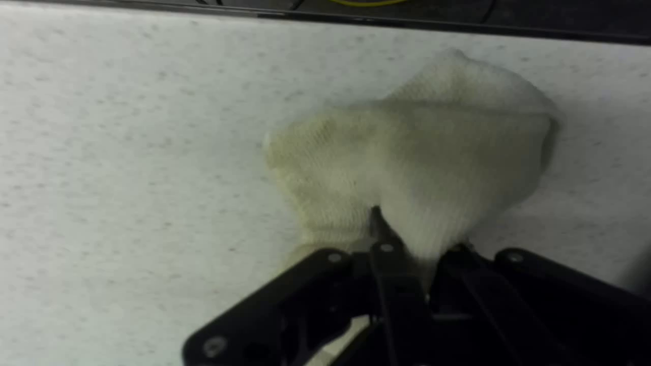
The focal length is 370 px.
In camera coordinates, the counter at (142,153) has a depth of 6.9 in.
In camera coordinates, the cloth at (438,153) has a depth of 5.6 in.
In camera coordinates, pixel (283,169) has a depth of 6.4 in.
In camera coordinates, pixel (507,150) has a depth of 5.6 in.
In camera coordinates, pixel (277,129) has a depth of 6.9 in.
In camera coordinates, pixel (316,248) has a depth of 6.6 in.
